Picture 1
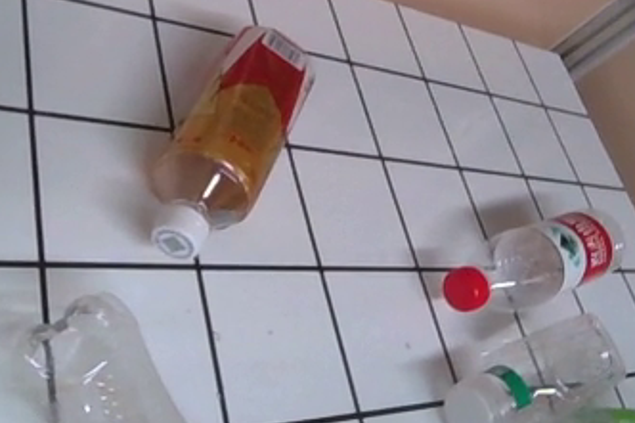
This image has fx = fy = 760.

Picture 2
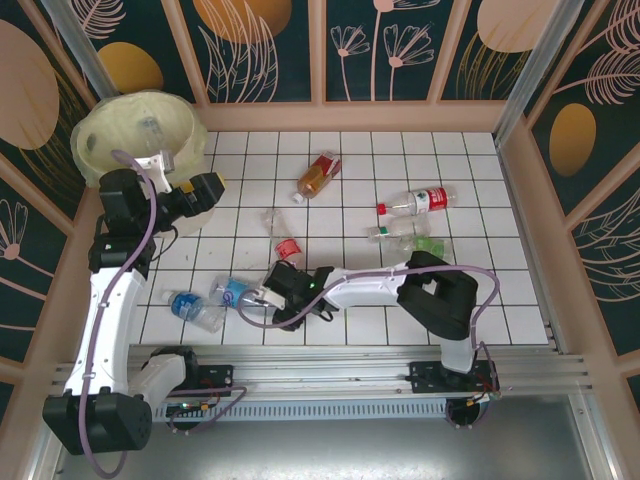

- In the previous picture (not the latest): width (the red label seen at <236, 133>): 6 centimetres
